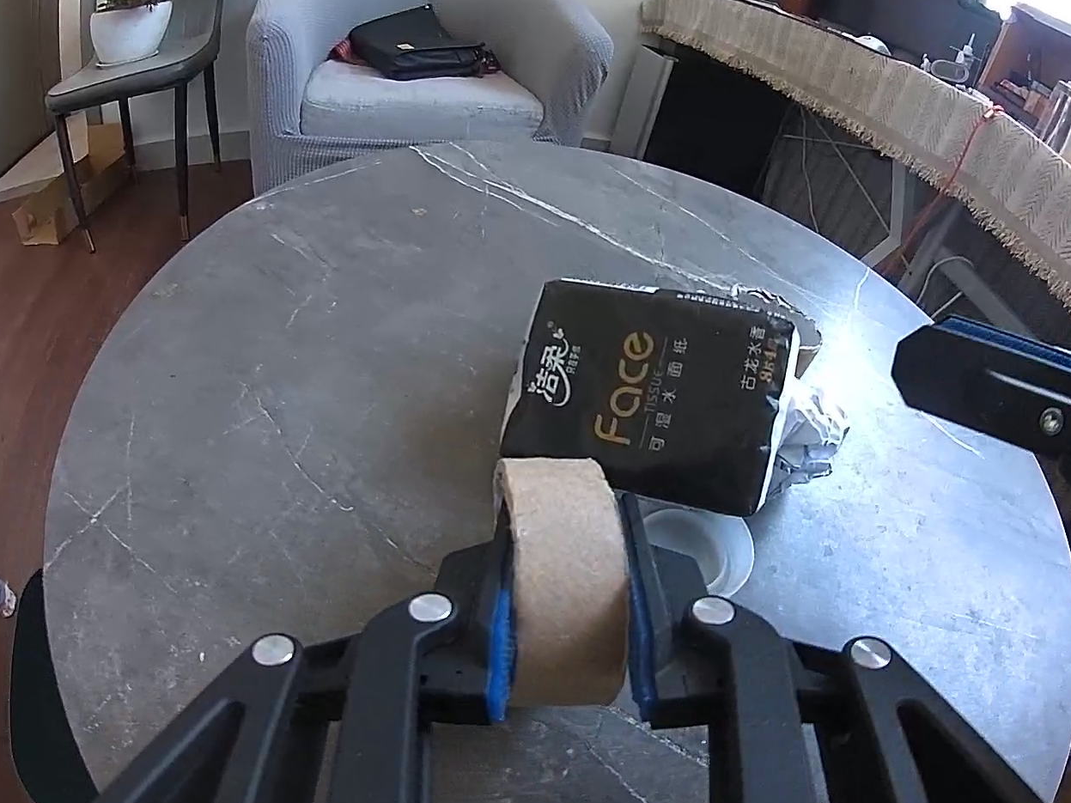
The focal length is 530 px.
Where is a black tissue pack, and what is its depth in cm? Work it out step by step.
Position in the image: (670, 389)
Edges: (523, 356), (784, 419)
Span in the image = sqrt((784 - 523)^2 + (419 - 356)^2) = 268 px
True span ≈ 7.3 cm
Distance from the camera = focal length * true span / span in the image = 530 * 7.3 / 268 = 14.4 cm
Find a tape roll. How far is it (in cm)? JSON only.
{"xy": [570, 575], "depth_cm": 8.8}
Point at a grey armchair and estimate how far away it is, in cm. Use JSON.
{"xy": [317, 110], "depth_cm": 78.9}
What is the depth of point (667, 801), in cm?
9.5
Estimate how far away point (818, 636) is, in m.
0.135
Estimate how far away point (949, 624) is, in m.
0.143
